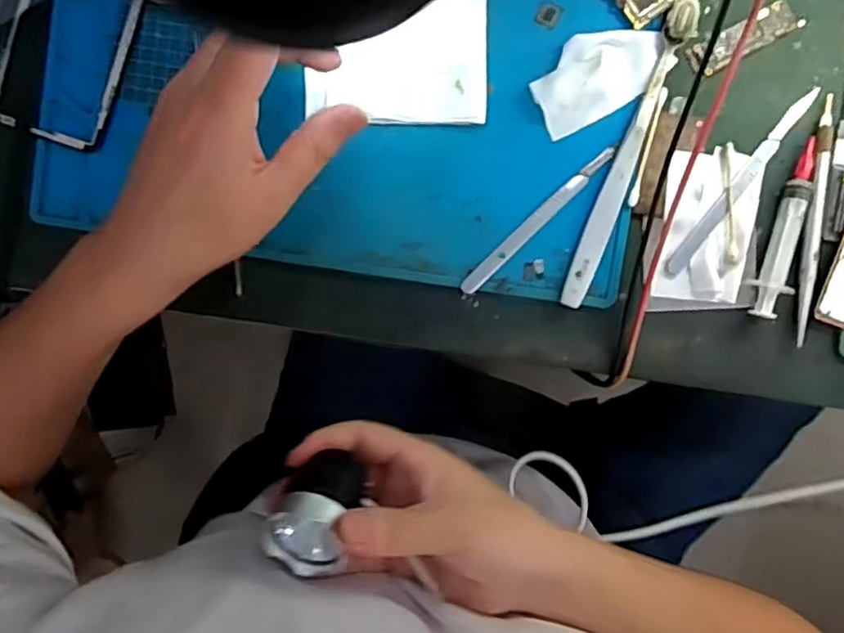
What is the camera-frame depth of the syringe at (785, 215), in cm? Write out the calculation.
Edges: (815, 136), (752, 315)
Physical span parallel to the image plane ≈ 11.1 cm
Span in pixels = √((815 - 752)² + (315 - 136)²) = 190 px
Focal length ≈ 610 px
Distance = focal length · physical span / span in pixels = 610 · 11.1 / 190 = 35.6 cm
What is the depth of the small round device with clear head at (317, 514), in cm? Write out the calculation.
Edges: (333, 449), (298, 576)
Physical span parallel to the image plane ≈ 6.5 cm
Span in pixels = √((333 - 298)² + (576 - 449)²) = 132 px
Distance = focal length · physical span / span in pixels = 610 · 6.5 / 132 = 30.0 cm
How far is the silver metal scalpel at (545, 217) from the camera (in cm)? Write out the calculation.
Edges: (463, 292), (613, 146)
Physical span parallel to the image plane ≈ 12.4 cm
Span in pixels = √((613 - 463)² + (292 - 146)²) = 209 px
Distance = focal length · physical span / span in pixels = 610 · 12.4 / 209 = 36.2 cm
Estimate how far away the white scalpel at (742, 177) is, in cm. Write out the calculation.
Edges: (818, 87), (666, 275)
Physical span parallel to the image plane ≈ 14.2 cm
Span in pixels = √((818 - 666)² + (275 - 87)²) = 242 px
Distance = focal length · physical span / span in pixels = 610 · 14.2 / 242 = 35.8 cm
